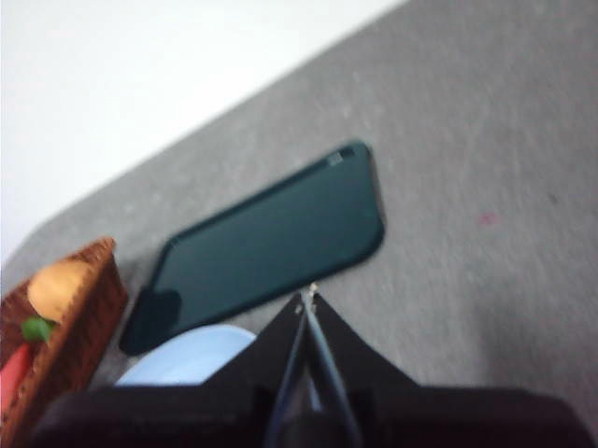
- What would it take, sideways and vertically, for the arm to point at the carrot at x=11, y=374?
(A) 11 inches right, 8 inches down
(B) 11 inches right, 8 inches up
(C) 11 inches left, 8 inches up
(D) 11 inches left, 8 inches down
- D
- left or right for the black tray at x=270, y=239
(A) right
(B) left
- B
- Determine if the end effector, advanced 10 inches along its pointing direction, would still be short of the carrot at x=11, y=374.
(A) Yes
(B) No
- B
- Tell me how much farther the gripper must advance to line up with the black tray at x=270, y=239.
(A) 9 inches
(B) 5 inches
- A
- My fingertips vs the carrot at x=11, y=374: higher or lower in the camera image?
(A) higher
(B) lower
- A
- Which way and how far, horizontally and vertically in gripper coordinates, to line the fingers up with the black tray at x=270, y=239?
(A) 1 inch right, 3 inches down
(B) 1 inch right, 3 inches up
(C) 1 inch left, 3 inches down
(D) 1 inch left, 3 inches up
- C
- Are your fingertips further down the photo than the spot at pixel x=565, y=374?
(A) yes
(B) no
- B
